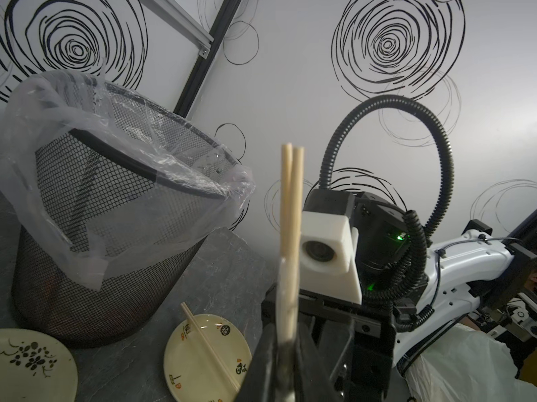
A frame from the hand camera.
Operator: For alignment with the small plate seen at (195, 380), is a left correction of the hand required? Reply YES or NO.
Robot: YES
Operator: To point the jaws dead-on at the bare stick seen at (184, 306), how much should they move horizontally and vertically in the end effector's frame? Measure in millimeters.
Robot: left 180 mm, down 251 mm
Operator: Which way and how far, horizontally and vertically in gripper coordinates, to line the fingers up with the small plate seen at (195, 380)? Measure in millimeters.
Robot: left 133 mm, down 289 mm
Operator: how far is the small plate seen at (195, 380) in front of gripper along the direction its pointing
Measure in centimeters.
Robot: roughly 12.8 cm
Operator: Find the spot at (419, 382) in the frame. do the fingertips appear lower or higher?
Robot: higher
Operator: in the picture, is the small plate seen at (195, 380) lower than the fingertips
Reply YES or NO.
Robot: YES
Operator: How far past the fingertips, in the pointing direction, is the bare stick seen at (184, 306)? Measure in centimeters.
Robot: roughly 22.2 cm
